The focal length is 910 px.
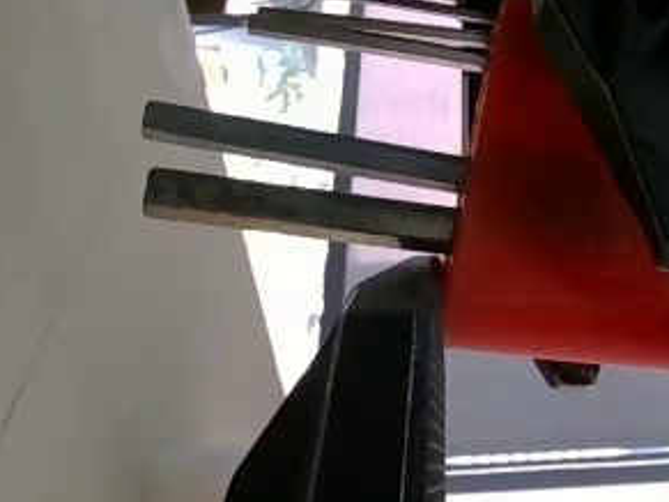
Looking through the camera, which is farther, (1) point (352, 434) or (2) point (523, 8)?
(2) point (523, 8)

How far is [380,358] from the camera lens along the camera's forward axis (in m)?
0.08

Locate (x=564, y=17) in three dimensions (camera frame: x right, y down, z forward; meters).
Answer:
(0.025, -0.026, 0.098)

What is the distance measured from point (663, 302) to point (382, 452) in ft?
0.13

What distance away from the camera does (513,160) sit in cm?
9.7

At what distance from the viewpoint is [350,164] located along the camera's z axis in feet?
0.36

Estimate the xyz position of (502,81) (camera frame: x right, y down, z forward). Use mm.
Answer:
(19, -19, 99)

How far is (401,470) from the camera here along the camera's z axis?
0.06 meters

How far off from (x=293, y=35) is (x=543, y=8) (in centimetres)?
5.0

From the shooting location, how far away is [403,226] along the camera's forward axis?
4.08 inches

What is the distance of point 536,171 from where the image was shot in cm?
9.6

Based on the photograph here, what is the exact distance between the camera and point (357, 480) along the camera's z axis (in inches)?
2.53

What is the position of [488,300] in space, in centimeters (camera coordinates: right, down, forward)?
(1.6, 0.5, 9.3)

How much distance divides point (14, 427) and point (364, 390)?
34.4cm

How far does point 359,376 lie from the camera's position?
0.07 metres

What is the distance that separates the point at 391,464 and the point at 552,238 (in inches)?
1.51

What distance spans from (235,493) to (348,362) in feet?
0.05

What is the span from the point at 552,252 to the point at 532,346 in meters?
0.01

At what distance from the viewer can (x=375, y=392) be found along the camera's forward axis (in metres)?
0.07
